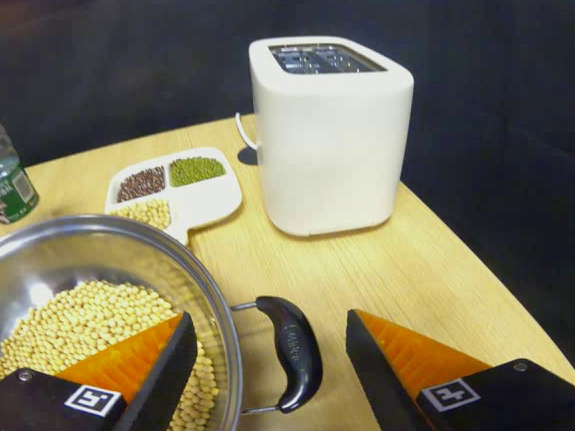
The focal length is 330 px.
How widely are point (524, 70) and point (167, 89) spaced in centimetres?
65.6

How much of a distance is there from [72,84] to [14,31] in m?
0.167

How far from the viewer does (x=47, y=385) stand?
0.065 meters

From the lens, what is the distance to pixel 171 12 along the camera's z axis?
395 mm

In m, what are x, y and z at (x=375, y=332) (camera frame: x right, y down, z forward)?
(0.038, 0.058, 0.128)

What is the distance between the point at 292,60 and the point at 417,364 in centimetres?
24.8

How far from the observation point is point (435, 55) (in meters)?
0.559

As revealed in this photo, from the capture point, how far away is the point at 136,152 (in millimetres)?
425

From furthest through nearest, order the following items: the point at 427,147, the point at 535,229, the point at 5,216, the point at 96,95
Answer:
1. the point at 427,147
2. the point at 535,229
3. the point at 96,95
4. the point at 5,216

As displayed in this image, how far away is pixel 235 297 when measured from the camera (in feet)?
0.782

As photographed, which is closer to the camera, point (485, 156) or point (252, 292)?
point (252, 292)

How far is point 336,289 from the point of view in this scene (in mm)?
241

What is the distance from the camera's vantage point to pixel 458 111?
581 mm

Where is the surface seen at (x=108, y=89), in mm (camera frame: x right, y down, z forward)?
(-304, -237, 444)

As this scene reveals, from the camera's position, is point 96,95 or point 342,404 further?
point 96,95

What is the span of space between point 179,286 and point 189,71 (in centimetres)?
44.2

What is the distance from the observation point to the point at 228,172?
346 mm

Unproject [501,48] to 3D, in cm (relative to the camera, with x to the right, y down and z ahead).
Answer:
(41.5, -33.5, 42.6)

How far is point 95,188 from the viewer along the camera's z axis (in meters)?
0.359

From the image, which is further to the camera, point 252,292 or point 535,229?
point 535,229

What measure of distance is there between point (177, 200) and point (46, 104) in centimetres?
37.8

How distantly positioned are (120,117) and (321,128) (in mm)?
444

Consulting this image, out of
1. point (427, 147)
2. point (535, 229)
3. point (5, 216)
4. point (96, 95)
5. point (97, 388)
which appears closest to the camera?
point (97, 388)
